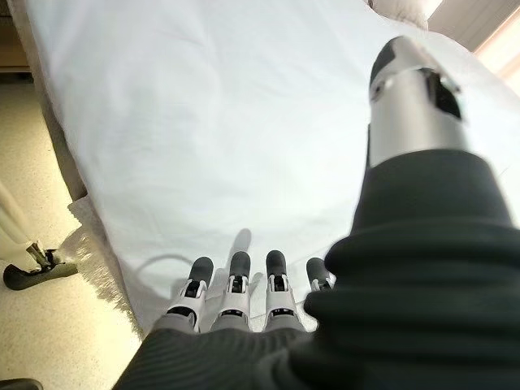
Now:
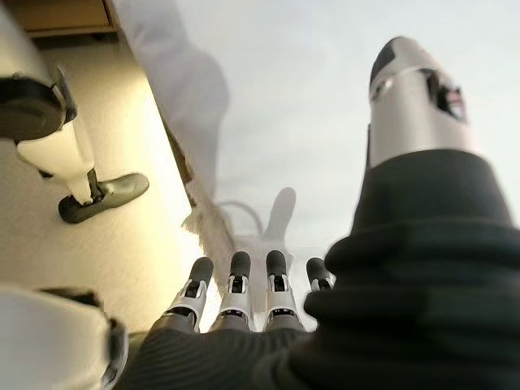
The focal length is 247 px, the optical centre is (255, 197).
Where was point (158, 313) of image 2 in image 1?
[66, 337]
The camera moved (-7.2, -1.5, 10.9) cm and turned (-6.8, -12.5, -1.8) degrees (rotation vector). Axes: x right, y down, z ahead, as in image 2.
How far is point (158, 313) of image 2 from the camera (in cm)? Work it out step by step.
In image 1: (66, 337)
Lens distortion: small
Corrected for the turn = (66, 337) rotated by (6.8, 12.5, 1.8) degrees = (144, 282)
Parallax in y = 282 − 313 = -31 px
Pixels from centre = 282 − 197 = 85 px
Depth = (focal length × move down − pixels from centre × move ahead) ÷ parallax = (247 × (-1.5) − 85 × 10.9) ÷ (-31) = (-370.5 − 926.5) ÷ (-31) = -1297 ÷ (-31) = 41.8 cm
